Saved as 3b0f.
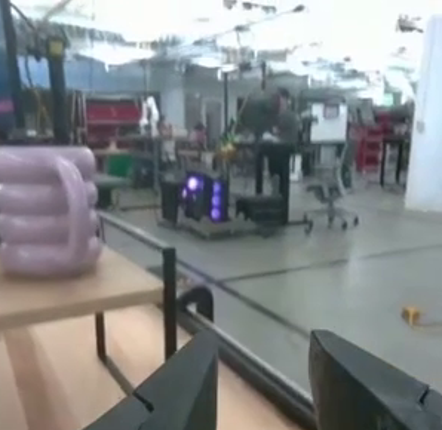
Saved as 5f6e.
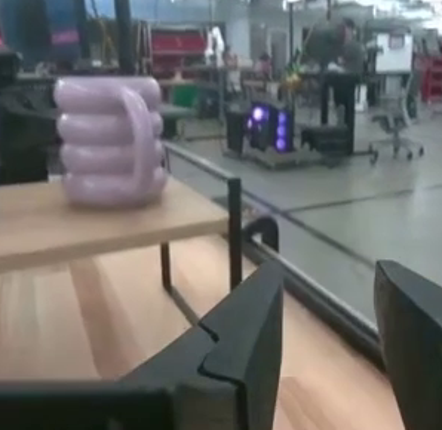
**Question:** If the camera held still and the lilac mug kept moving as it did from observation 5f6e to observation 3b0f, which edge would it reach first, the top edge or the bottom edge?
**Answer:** The bottom edge.

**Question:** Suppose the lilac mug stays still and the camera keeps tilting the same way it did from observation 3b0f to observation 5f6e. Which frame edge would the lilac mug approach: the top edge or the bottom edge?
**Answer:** The top edge.

